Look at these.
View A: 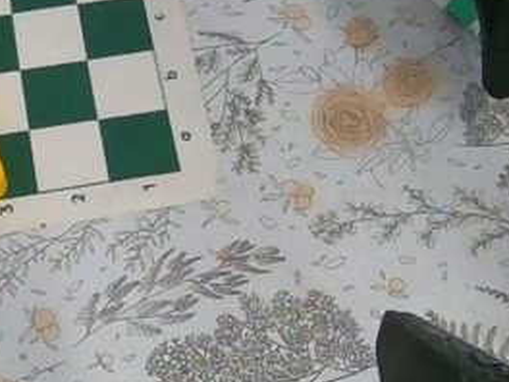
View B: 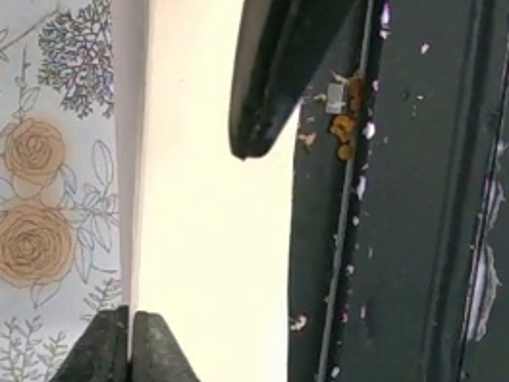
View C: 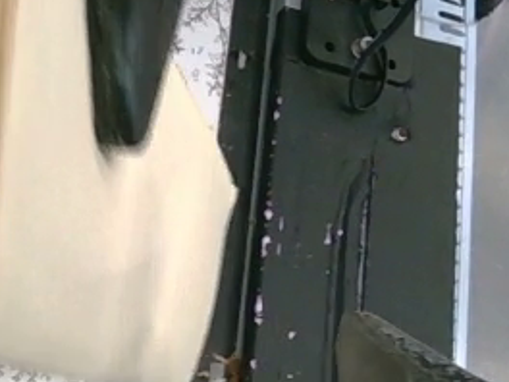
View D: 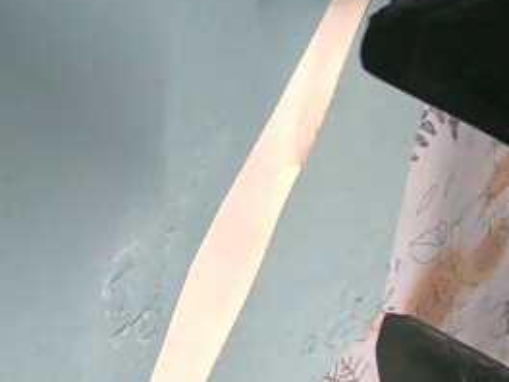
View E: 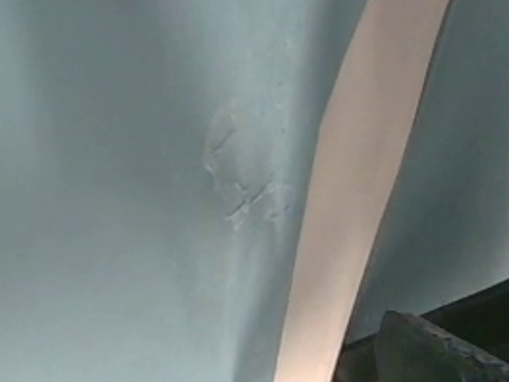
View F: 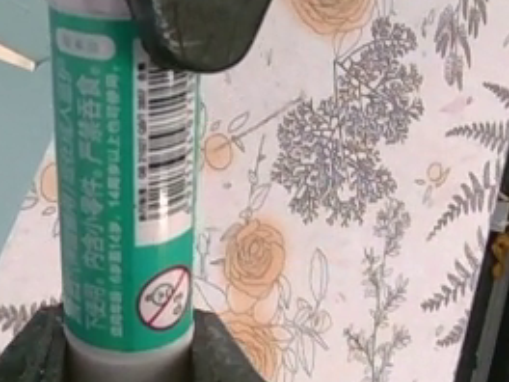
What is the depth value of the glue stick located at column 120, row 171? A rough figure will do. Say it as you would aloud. ten centimetres
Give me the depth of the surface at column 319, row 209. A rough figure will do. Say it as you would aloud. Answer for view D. twenty-four centimetres
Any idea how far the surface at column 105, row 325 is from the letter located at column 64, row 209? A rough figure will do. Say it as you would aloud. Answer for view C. two centimetres
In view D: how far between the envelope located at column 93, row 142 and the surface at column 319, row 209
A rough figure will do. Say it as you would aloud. nine centimetres
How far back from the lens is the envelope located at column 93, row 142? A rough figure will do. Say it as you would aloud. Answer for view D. seventeen centimetres
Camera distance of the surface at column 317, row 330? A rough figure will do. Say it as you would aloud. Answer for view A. forty-one centimetres
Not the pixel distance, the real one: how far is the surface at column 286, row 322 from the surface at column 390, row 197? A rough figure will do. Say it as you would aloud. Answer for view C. ten centimetres
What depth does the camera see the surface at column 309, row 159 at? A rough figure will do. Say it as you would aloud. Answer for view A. forty-four centimetres
